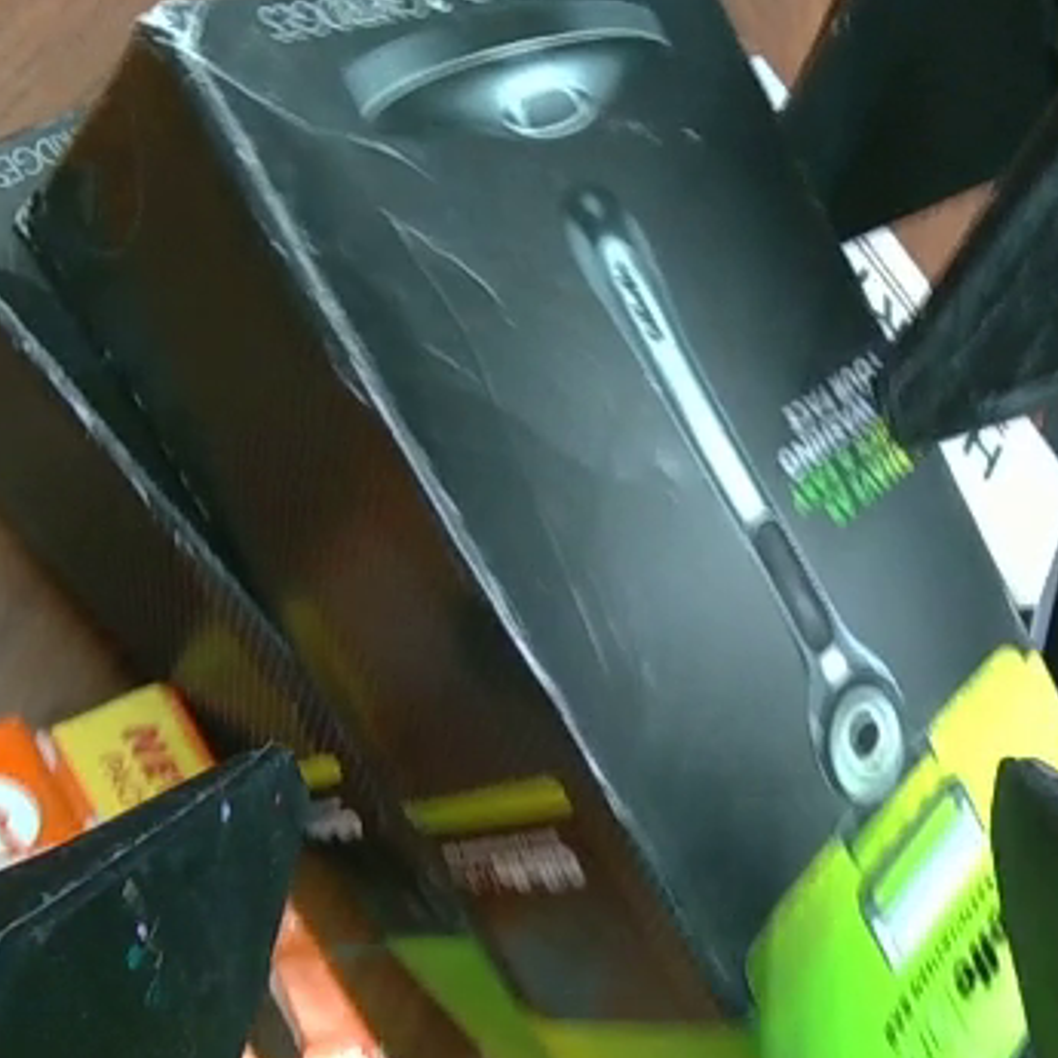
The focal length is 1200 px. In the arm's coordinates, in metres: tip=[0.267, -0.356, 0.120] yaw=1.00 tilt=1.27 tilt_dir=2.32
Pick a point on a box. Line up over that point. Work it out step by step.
Box: pixel (452, 256)
Spot straight below the gripper: (620, 788)
Offset right in the picture ≈ -0.031 m
Offset up in the picture ≈ 0.062 m
Picture right, in the arm's axes = (cos(yaw), sin(yaw)) = (cos(1.00), sin(1.00)) = (0.540, 0.841)
Picture up, in the arm's axes = (-sin(yaw), cos(yaw)) = (-0.841, 0.540)
Move = offset right · picture right + offset up · picture up = -0.031 · (0.540, 0.841) + 0.062 · (-0.841, 0.540) = (-0.069, 0.007) m
Goal = tip + move = (0.267, -0.356) + (-0.069, 0.007) = (0.198, -0.349) m
Distance to move = √((-0.069)² + 0.007²) = 0.069 m
Lined up to begin with (within 0.02 m)? 0.069 ≥ 0.02, so no
